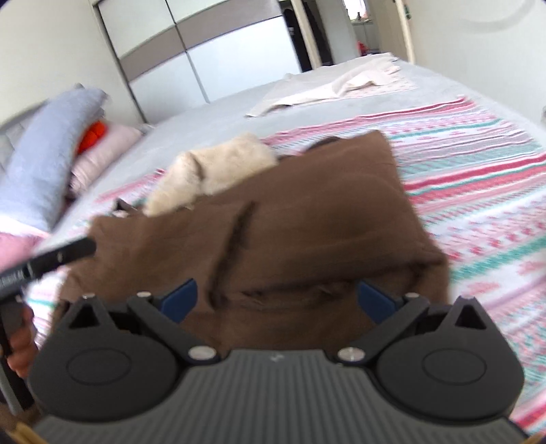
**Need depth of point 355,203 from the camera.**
25.7 centimeters

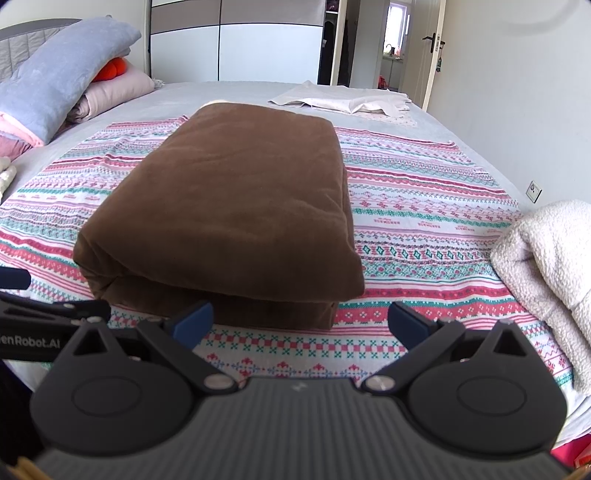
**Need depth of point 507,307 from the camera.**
25.7 centimeters

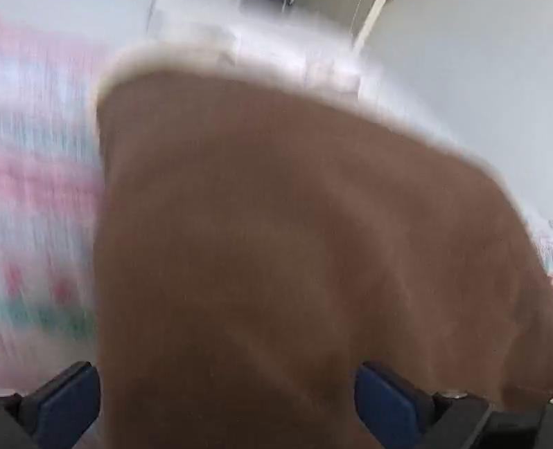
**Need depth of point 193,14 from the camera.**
107.3 centimeters

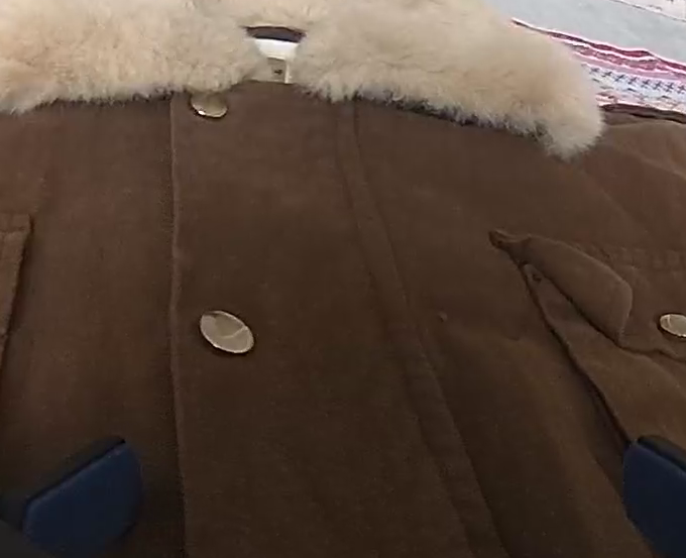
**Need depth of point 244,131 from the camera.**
25.4 centimeters

